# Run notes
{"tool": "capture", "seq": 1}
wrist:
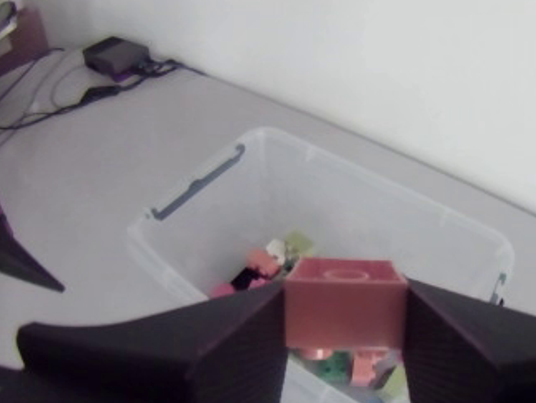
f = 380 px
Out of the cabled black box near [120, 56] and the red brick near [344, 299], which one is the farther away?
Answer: the cabled black box
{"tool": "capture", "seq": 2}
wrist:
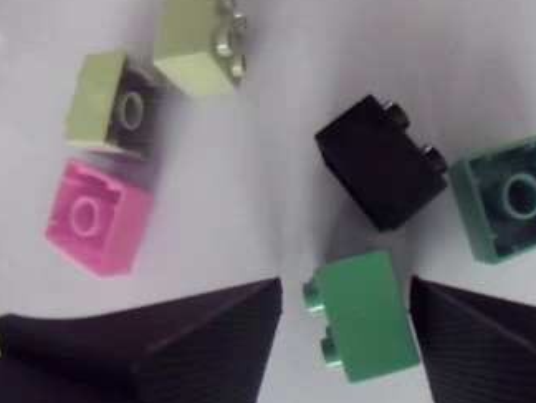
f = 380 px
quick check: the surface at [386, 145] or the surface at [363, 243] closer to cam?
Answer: the surface at [386, 145]
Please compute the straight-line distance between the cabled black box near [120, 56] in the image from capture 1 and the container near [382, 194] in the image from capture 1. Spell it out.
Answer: eight hundred fifty-four millimetres
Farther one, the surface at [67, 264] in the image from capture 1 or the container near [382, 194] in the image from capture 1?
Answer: the surface at [67, 264] in the image from capture 1
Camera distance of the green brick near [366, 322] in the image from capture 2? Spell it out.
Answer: eighty-seven millimetres
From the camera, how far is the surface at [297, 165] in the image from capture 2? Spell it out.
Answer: one hundred twenty-six millimetres
